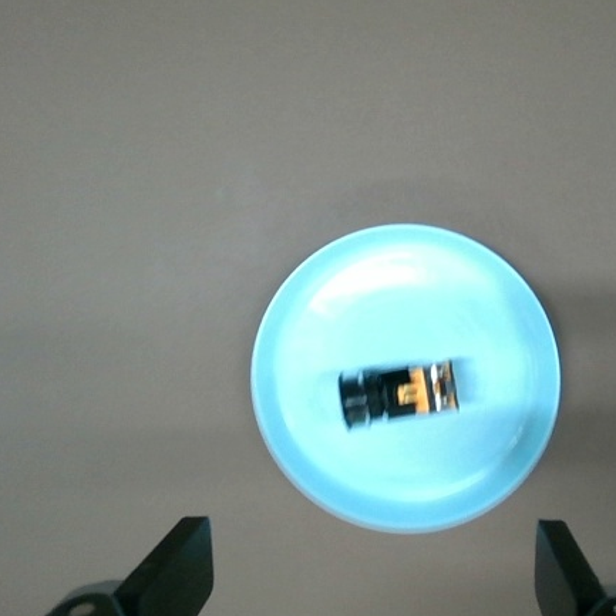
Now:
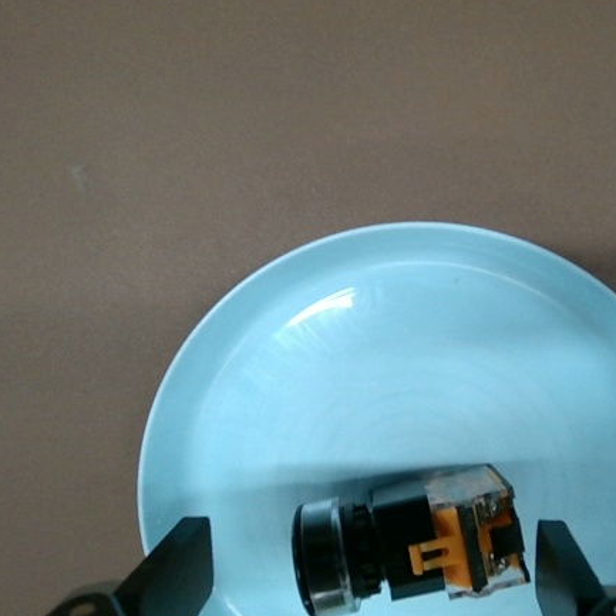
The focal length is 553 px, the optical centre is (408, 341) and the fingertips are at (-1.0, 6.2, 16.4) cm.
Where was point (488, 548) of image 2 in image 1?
[438, 391]
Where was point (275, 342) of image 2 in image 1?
[328, 289]
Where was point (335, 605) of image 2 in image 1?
[359, 420]
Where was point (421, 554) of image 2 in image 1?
[404, 393]
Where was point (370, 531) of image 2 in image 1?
[378, 385]
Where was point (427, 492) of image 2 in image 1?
[408, 364]
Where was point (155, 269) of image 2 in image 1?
[261, 247]
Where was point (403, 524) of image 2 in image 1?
[395, 379]
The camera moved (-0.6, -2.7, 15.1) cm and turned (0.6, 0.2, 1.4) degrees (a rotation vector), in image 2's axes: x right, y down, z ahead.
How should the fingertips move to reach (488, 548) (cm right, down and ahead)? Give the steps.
Match in image 1: (438, 391)
Lens distortion: small
With the camera's turn undone = (438, 391) rotated by (-0.6, -0.2, -1.4) degrees = (437, 396)
Shift in y = 396 - 548 = -152 px
Pixels from centre = 396 - 341 = 55 px
Depth = (focal length · move down - pixels from centre · move ahead) / shift = (553 · (-2.7) - 55 · 15.1) / (-152) = (-1493.1 - 830.5) / (-152) = -2323.6 / (-152) = 15.3 cm
Right of the camera = (x - centre x) · depth / focal length = (488 - 408) · 15.3 / 553 = 2.2 cm
Down from the camera = (y - centre y) · depth / focal length = (548 - 341) · 15.3 / 553 = 5.7 cm
Offset = (right, down, depth) - fingertips = (2.2, 5.7, 15.3) - (-1.0, 6.2, 16.4) = (3.2, -0.5, -1.1) cm
Between the fingers? maybe
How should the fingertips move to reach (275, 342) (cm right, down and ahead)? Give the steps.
Match in image 1: (328, 289)
Lens distortion: small
With the camera's turn undone = (328, 289) rotated by (-0.6, -0.2, -1.4) degrees = (325, 297)
Shift in x = 325 - 275 = 50 px
Pixels from centre = 325 - 408 = -83 px
Depth = (focal length · move right - pixels from centre · move ahead) / shift = (553 · (-0.6) - (-83) · 15.1) / 50 = (-331.8 - (-1253.3)) / 50 = 921.5 / 50 = 18.4 cm
Right of the camera = (x - centre x) · depth / focal length = (275 - 408) · 18.4 / 553 = -4.4 cm
Down from the camera = (y - centre y) · depth / focal length = (342 - 341) · 18.4 / 553 = 0.0 cm
Offset = (right, down, depth) - fingertips = (-4.4, 0.0, 18.4) - (-1.0, 6.2, 16.4) = (-3.4, -6.2, 2.0) cm
Between the fingers? no
